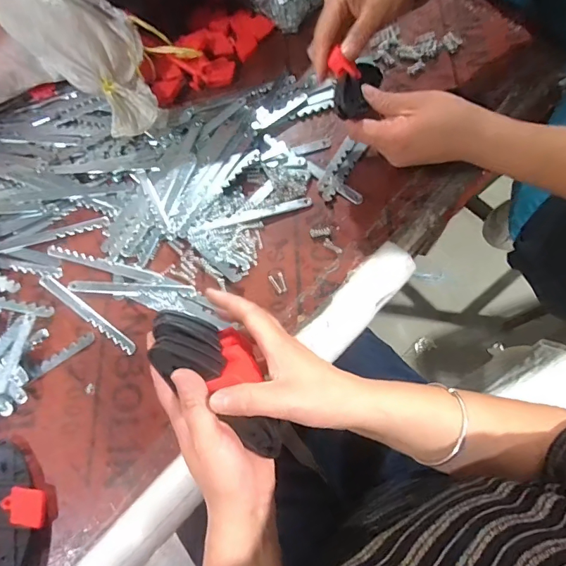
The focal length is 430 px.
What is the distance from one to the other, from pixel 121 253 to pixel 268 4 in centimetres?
39.9

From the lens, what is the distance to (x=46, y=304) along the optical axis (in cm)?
48.0

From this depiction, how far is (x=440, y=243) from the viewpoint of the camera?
3.757 feet

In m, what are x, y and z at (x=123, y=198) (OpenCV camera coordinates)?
(-0.193, -0.102, 0.515)

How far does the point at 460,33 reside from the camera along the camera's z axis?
0.56 metres

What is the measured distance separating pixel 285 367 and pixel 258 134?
32.5 cm

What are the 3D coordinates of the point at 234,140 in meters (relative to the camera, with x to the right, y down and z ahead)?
(-0.059, -0.176, 0.525)

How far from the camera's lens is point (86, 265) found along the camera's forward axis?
49.3cm

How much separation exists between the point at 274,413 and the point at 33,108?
1.771ft

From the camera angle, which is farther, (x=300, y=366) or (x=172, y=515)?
(x=172, y=515)

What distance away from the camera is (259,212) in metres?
0.50

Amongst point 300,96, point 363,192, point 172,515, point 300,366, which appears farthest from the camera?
point 300,96

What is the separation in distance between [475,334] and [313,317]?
2.721ft

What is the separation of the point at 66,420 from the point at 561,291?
0.54 m

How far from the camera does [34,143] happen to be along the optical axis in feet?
1.80

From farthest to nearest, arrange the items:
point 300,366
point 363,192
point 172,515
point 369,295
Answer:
point 363,192
point 369,295
point 172,515
point 300,366

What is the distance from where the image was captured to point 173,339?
0.33m

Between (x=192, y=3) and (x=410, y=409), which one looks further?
(x=192, y=3)

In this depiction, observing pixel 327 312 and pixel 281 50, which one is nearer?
pixel 327 312

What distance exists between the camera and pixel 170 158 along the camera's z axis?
52.1 cm

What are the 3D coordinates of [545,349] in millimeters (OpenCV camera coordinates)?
(413, 105, 670)

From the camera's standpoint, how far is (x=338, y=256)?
1.571ft
